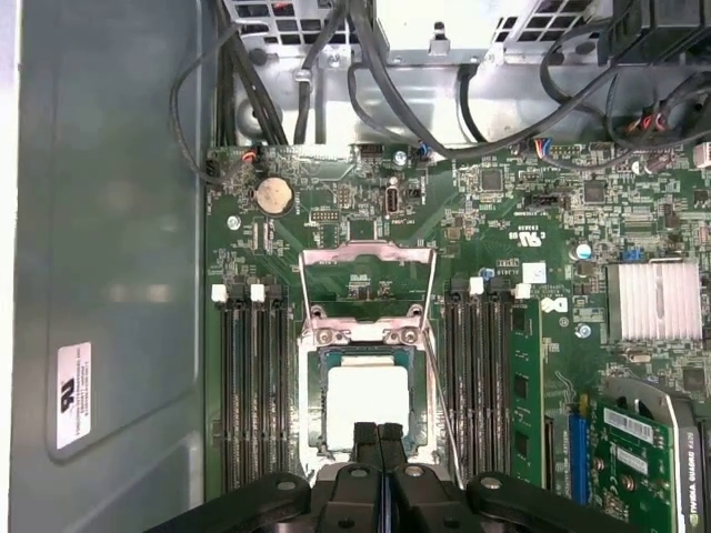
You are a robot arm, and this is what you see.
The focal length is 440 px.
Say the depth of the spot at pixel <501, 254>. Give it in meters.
0.247 m

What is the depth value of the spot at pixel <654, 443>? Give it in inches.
7.1 in

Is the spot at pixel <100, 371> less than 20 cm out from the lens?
yep

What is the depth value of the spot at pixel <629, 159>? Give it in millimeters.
249 mm

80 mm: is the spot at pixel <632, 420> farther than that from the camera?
yep

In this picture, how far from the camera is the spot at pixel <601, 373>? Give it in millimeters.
243 mm

